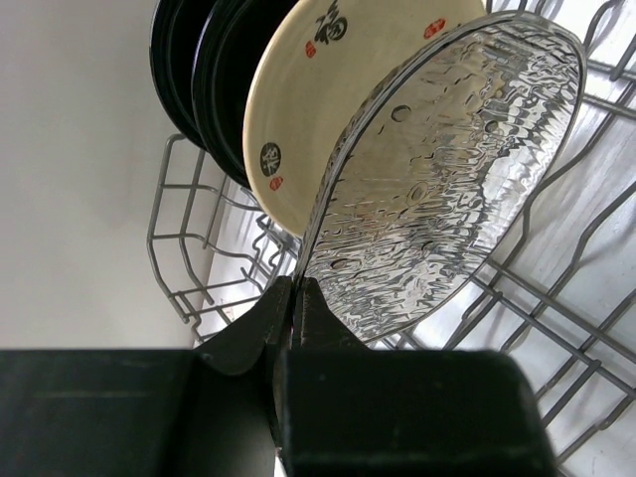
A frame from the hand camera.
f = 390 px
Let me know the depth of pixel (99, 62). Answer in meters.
0.303 m.
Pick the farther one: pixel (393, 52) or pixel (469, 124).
Pixel (393, 52).
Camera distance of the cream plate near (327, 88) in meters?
0.194 m.
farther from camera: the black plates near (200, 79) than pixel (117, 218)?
No.
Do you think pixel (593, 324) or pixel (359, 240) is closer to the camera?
Pixel (359, 240).
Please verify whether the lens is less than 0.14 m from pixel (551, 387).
No.
